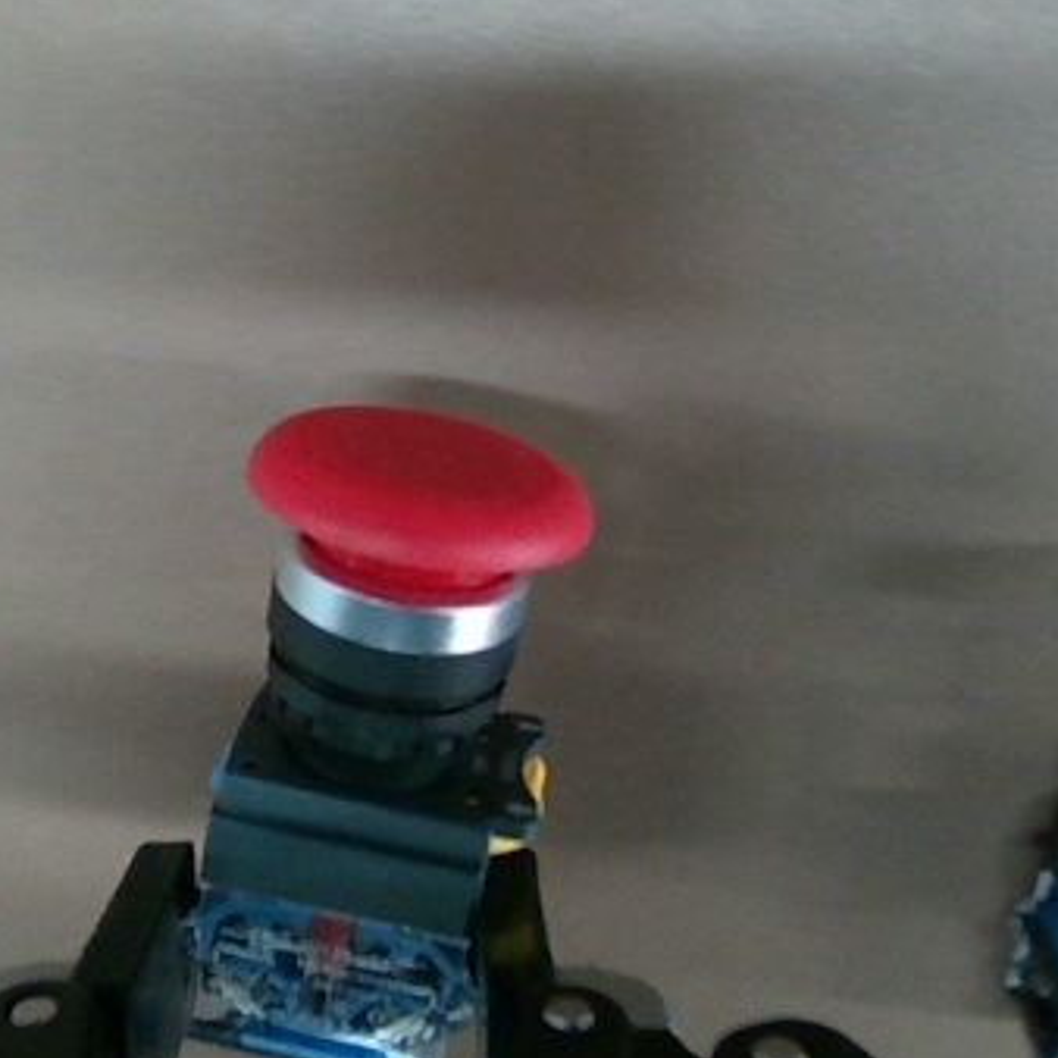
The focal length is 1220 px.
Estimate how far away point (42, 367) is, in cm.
18.7
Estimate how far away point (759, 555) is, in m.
0.180
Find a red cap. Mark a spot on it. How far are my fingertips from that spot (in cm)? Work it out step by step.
Where the fingertips would meet: at (341, 921), depth ≈ 16.4 cm
Red cap: at (417, 505), depth ≈ 13.1 cm
Ahead = object depth - fingertip depth = 13.1 - 16.4 = -3.3 cm
Right of the fingertips ≈ 1.0 cm
Down from the fingertips ≈ -5.7 cm
Straight-line distance = √(ahead² + right² + down²) = √((-3.3)² + 1.0² + (-5.7)²) = 6.7 cm
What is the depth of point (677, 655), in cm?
18.7
